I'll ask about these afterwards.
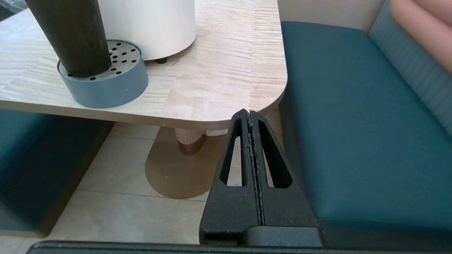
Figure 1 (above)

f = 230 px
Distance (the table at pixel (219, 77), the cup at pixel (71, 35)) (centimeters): 21.8
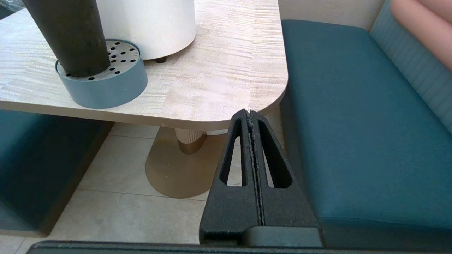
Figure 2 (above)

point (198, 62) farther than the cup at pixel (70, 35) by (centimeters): 16.0
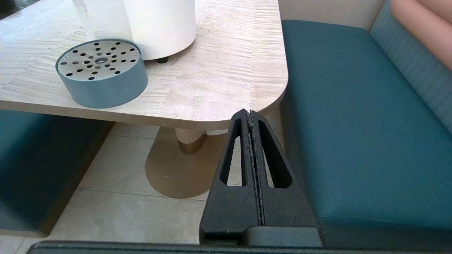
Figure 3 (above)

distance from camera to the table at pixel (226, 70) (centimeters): 40.9
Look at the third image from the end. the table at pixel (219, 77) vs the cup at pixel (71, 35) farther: table
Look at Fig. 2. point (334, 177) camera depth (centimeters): 59.7
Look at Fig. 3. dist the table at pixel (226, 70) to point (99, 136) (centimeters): 93.5
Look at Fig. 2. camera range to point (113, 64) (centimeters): 33.2
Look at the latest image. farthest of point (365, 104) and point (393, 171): point (365, 104)
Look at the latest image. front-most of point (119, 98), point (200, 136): point (119, 98)
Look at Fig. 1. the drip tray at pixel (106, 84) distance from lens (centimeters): 31.3
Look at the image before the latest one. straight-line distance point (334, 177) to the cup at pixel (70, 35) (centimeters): 62.3
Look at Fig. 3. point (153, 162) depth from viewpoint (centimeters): 108.5
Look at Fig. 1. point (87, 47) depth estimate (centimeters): 28.9
